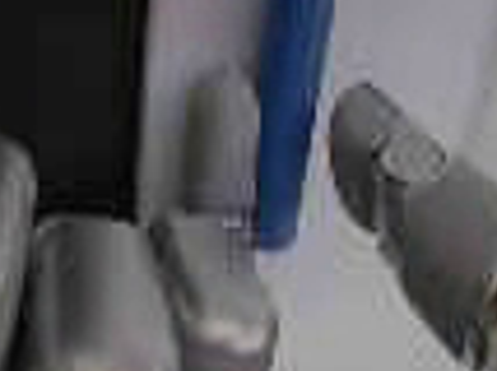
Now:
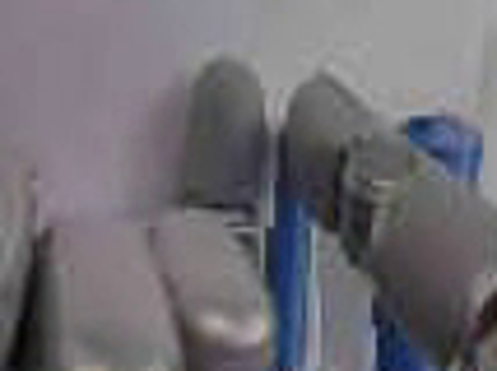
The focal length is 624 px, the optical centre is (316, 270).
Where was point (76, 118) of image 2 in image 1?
out of view
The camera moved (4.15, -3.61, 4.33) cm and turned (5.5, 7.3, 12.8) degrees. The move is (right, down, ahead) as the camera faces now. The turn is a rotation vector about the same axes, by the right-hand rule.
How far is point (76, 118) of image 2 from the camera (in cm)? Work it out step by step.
In image 1: out of view, so can't triangulate
Depth by eye ≈ 10.6 cm
